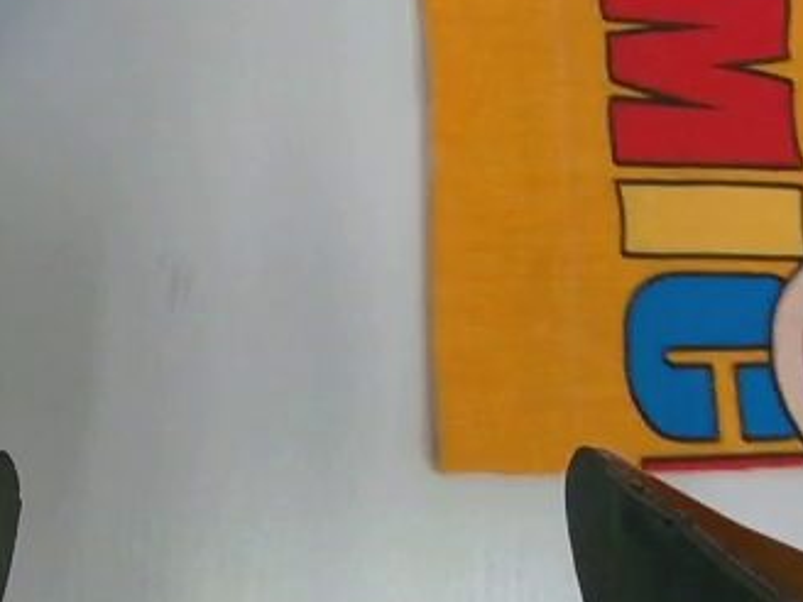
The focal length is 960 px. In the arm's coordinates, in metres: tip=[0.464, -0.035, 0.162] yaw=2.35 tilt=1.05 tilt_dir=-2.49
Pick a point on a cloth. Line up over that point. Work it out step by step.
Cloth: at (740, 3)
Going straight down, the gripper lands at: (194, 493)
Gap right in the picture ≈ 0.188 m
Gap up in the picture ≈ 0.172 m
Picture right, in the arm's axes = (cos(yaw), sin(yaw)) = (cos(2.35), sin(2.35)) = (-0.703, 0.711)
Picture up, in the arm's axes = (-sin(yaw), cos(yaw)) = (-0.711, -0.703)
Move = gap right × picture right + gap up × picture up = 0.188 × (-0.703, 0.711) + 0.172 × (-0.711, -0.703) = (-0.254, 0.013) m
New position = tip + move = (0.464, -0.035) + (-0.254, 0.013) = (0.210, -0.022) m
Distance to move = √((-0.254)² + 0.013²) = 0.254 m
Lined up before moving (within 0.02 m)? 0.254 ≥ 0.02, so no
